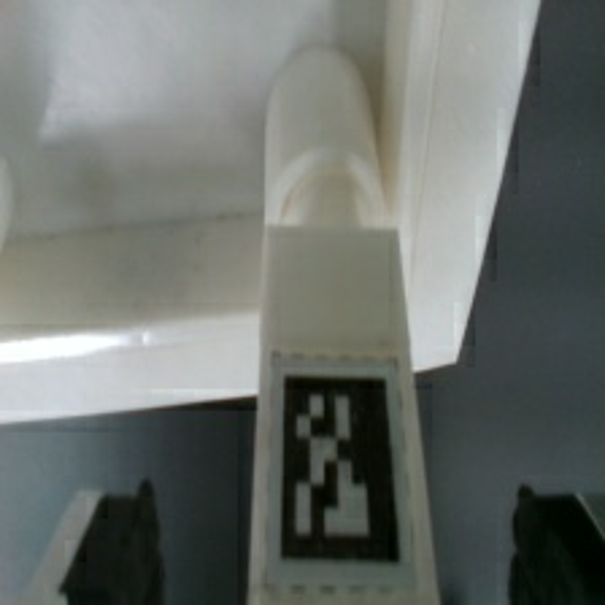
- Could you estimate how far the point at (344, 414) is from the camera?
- 80 millimeters
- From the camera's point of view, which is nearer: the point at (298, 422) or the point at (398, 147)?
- the point at (298, 422)
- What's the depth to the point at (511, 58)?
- 96 millimeters
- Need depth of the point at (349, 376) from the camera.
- 83 millimeters
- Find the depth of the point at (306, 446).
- 77 millimeters
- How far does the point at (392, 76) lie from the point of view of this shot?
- 113 millimeters
